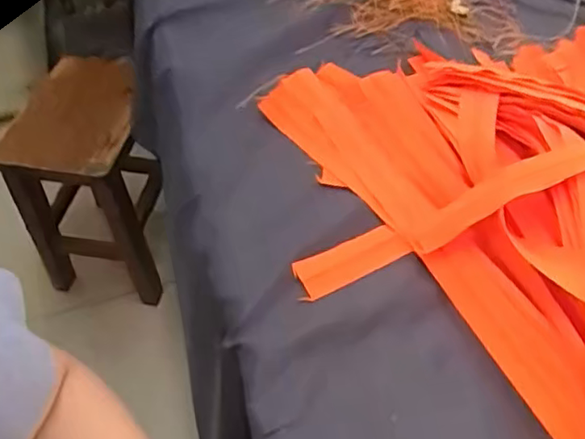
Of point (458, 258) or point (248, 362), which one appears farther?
point (458, 258)

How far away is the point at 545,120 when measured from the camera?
0.468 metres

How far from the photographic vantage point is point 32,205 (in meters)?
1.217

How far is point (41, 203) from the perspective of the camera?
122.7 centimetres

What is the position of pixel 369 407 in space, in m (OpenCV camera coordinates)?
(0.050, 0.121, 0.400)

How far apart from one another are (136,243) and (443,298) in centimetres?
93.4

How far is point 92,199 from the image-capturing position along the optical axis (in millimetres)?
1248

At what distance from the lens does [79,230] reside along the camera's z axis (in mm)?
1296

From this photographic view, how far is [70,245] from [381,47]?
91.5 centimetres

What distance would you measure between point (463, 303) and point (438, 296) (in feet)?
0.062

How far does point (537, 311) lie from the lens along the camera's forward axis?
1.381 feet

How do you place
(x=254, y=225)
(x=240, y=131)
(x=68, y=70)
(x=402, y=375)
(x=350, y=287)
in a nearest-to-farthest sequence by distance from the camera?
1. (x=402, y=375)
2. (x=350, y=287)
3. (x=254, y=225)
4. (x=240, y=131)
5. (x=68, y=70)

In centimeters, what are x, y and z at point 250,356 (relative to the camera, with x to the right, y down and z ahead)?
(-2.8, 9.3, 42.1)

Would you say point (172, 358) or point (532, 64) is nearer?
point (532, 64)

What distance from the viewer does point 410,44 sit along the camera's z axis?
671mm

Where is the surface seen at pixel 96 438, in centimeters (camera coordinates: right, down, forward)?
(-11.3, 12.6, 35.6)

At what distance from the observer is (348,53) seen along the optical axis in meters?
0.672

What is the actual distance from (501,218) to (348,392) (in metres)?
0.165

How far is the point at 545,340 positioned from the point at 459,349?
0.058 meters

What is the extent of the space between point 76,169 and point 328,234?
0.725 m

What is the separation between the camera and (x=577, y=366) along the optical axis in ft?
1.302

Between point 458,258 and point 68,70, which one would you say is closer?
point 458,258

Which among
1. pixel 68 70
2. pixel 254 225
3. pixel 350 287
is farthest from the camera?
pixel 68 70
